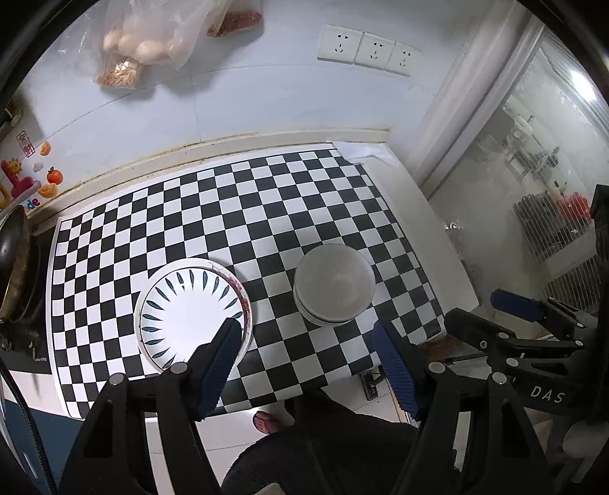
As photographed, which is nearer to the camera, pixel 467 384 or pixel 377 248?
pixel 467 384

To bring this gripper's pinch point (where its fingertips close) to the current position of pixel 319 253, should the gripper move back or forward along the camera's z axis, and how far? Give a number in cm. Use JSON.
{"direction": "forward", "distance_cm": 18.0}

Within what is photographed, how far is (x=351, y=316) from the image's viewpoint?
0.934ft

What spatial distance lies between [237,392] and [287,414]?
732mm

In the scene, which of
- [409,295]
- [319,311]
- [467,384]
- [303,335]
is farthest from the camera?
[409,295]

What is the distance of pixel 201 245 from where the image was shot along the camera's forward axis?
0.381m

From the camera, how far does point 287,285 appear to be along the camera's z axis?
0.376m

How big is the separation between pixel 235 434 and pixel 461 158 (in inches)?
50.77

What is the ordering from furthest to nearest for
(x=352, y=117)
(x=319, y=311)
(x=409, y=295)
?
1. (x=352, y=117)
2. (x=409, y=295)
3. (x=319, y=311)

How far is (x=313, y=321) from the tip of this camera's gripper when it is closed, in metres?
0.202

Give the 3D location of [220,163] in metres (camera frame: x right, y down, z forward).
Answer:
(-0.188, -0.215, 0.468)

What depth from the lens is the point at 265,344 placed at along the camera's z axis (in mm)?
329

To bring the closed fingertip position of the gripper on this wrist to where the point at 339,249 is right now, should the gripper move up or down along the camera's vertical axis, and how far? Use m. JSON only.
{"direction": "up", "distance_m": 0.048}

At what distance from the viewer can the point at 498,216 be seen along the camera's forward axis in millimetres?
414

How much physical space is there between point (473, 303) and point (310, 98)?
58.1 cm

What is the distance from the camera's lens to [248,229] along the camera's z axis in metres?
0.409

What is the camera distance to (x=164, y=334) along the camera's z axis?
0.287 m

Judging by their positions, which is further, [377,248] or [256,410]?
[256,410]

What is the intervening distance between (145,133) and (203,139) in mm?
135

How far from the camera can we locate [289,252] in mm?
401

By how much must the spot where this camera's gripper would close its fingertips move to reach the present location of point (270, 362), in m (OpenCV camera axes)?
(-0.050, 0.118, 0.189)

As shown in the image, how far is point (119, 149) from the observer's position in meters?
0.345

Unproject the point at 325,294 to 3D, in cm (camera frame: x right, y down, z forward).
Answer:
(2.7, 4.6, 29.8)

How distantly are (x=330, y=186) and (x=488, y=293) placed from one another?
20.20 inches

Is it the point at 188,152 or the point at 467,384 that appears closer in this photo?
the point at 467,384

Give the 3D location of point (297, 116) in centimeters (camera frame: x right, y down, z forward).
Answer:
(-1.6, -32.5, 46.1)

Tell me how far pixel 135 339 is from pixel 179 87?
1.480ft
